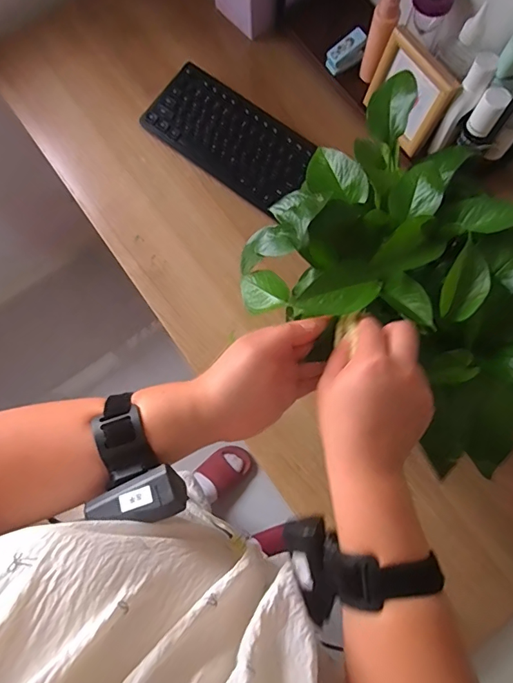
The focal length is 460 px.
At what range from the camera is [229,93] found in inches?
28.77

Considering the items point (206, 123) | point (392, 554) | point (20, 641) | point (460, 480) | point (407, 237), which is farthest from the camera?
point (206, 123)

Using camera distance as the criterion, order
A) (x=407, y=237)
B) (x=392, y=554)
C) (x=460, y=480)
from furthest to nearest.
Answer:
(x=460, y=480) → (x=407, y=237) → (x=392, y=554)

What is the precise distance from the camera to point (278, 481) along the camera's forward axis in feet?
1.99

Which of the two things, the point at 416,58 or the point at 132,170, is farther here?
the point at 132,170

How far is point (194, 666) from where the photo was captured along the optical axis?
8.70 inches

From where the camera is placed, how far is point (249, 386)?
1.176 feet

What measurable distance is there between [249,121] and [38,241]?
82.9 cm

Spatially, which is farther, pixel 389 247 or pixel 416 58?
pixel 416 58

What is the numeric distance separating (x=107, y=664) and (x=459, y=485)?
0.52m

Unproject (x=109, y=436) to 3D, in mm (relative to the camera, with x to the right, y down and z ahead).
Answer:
(-109, 71, 340)

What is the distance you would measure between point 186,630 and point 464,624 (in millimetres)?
487

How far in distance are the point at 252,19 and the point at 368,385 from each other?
27.70 inches

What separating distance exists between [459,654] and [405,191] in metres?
0.36

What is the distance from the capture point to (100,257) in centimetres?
148.7

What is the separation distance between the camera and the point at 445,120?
62.7cm

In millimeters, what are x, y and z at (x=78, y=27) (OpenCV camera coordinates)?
(-298, -527, 778)

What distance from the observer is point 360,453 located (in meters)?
0.32

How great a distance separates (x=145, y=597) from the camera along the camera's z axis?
24.4 centimetres

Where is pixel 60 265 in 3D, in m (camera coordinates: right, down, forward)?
(-0.617, -0.238, 1.449)

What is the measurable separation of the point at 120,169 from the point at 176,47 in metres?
0.23

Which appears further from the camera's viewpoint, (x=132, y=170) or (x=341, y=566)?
(x=132, y=170)

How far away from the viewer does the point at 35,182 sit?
1.13 metres
